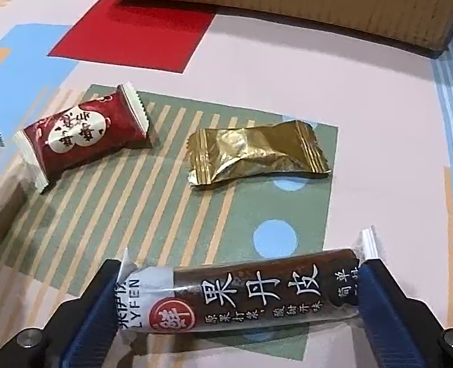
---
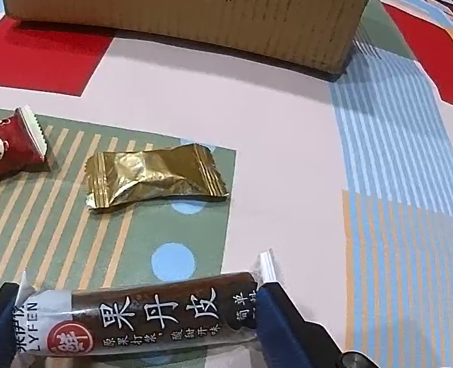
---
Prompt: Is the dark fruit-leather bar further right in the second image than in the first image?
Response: no

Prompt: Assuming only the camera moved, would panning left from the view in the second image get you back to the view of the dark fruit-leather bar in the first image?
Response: yes

